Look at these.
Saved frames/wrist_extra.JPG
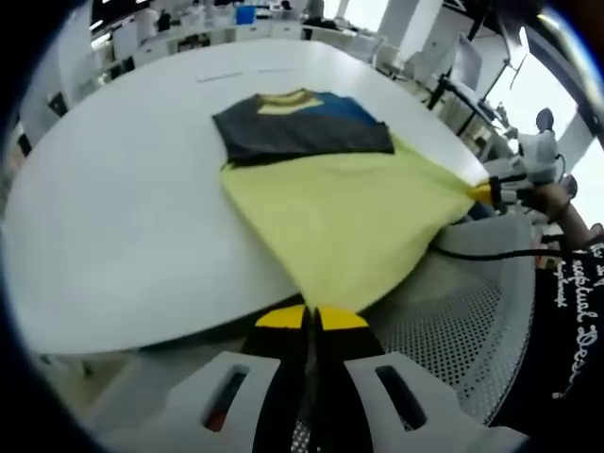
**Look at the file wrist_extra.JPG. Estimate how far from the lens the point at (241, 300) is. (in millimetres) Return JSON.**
{"result_mm": 186}

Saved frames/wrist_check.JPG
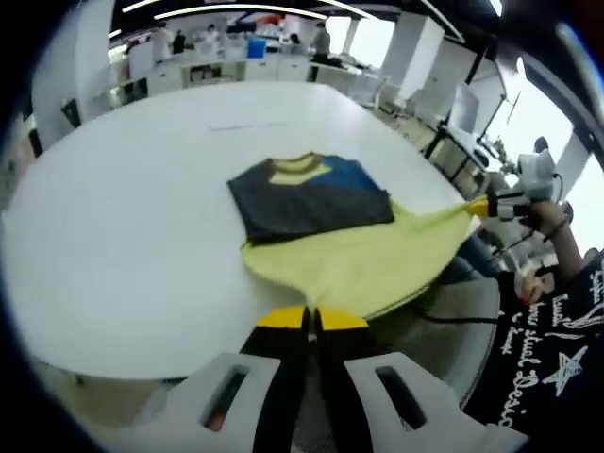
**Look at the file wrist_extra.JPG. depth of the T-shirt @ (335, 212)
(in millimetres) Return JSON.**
{"result_mm": 226}

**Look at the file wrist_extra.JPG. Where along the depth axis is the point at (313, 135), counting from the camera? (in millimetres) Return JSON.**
{"result_mm": 316}

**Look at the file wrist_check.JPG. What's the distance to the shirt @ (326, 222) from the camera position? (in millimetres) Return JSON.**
{"result_mm": 355}

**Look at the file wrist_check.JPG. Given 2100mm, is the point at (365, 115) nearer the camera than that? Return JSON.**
{"result": true}

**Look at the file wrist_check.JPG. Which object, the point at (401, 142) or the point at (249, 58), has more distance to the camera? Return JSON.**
{"result": "point at (249, 58)"}

